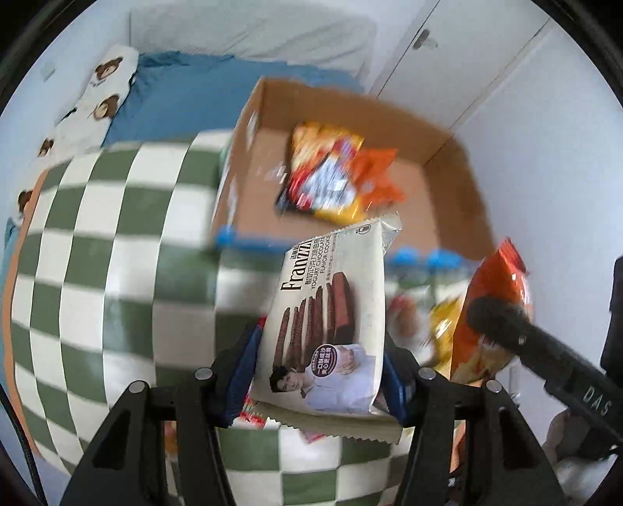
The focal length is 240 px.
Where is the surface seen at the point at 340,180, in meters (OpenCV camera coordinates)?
(0.037, -0.107, 0.293)

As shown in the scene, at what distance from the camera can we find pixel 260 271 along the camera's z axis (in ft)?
0.869

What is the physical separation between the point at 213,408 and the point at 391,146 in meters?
0.417

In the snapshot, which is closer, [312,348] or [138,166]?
[312,348]

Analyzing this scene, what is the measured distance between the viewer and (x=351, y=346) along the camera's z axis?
86mm

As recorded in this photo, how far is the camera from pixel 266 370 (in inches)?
3.92

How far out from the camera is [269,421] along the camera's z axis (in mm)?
225

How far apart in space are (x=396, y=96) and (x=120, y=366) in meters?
1.928

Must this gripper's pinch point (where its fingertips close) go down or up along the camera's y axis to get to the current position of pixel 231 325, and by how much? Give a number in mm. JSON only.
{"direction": "down", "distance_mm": 31}

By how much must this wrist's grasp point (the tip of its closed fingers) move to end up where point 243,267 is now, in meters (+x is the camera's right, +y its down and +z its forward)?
(-0.076, -0.030, 0.128)

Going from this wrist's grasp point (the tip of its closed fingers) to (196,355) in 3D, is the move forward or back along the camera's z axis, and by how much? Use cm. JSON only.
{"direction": "forward", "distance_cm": 9.2}

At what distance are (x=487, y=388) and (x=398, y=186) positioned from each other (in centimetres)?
34.5

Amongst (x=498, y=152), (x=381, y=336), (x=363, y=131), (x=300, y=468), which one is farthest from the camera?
(x=498, y=152)

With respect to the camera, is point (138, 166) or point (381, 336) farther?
point (138, 166)

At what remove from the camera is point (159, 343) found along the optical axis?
212 millimetres

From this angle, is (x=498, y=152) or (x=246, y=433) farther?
(x=498, y=152)

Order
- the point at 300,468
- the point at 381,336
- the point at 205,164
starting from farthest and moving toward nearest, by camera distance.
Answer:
the point at 205,164
the point at 300,468
the point at 381,336

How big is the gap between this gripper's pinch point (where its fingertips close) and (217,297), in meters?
0.154

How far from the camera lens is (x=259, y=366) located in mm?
103

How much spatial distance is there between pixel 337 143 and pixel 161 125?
783mm

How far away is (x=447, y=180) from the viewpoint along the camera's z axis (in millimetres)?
320

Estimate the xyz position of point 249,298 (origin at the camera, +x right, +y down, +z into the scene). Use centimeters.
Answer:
(-6.9, 3.8, 25.5)

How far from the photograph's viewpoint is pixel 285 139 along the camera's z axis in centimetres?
33.0

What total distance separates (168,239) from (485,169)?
196.6 centimetres

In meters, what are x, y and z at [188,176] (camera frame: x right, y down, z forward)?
(-0.158, -0.111, 0.262)

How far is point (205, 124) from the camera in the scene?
2.343 ft

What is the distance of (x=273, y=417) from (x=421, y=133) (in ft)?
1.354
